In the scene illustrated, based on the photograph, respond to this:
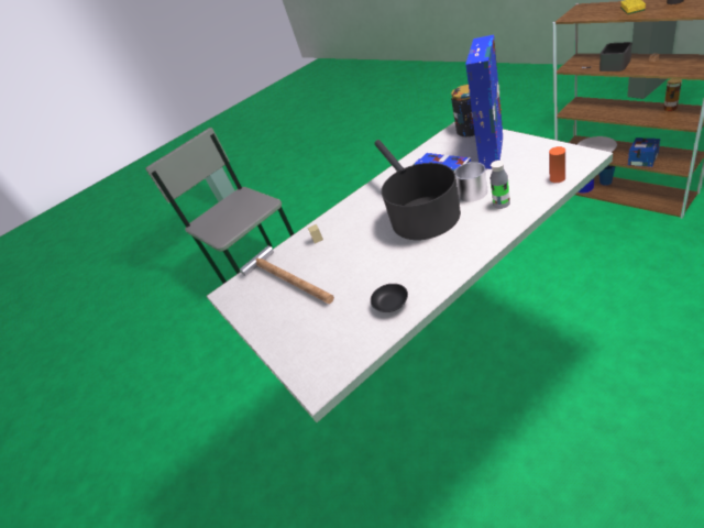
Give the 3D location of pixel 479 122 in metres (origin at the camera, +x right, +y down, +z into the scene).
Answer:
(0.353, -0.393, 1.307)

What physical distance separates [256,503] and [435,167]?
56.16 inches

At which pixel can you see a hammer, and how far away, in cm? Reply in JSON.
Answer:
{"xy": [285, 275], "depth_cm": 126.6}

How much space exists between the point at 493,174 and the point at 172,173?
6.104ft

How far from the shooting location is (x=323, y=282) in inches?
48.75

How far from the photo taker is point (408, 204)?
4.532ft

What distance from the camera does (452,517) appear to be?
158.0cm

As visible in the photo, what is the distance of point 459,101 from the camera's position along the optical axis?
1.50 meters

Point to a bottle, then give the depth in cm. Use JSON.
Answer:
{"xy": [499, 186], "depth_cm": 120.3}

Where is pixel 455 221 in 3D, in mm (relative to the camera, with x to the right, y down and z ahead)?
(276, -113, 1251)

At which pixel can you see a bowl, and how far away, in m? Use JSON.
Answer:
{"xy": [388, 297], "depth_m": 1.121}

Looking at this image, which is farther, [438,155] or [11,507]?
[11,507]

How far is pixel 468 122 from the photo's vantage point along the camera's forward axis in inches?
60.34

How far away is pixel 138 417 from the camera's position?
2320 mm

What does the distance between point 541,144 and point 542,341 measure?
3.000 feet

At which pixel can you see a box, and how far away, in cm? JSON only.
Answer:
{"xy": [485, 99], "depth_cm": 125.7}

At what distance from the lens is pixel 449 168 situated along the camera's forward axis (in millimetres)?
1257

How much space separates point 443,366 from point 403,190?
967 millimetres

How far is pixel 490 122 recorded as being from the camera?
4.257ft

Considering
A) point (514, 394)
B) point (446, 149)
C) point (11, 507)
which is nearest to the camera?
point (446, 149)
